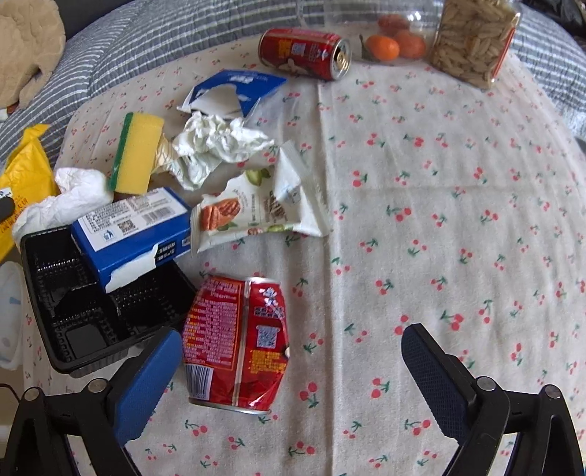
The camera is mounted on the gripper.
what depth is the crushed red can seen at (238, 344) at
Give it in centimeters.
15.1

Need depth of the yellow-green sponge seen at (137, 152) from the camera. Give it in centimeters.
16.4

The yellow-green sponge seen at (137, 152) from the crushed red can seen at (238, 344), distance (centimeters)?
15.1

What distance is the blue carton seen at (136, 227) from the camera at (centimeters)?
16.8

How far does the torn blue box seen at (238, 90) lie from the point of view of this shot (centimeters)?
22.7

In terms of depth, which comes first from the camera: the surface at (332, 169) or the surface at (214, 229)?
surface at (214, 229)

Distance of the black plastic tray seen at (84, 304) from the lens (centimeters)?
15.0

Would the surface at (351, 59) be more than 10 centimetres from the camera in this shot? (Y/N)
Y

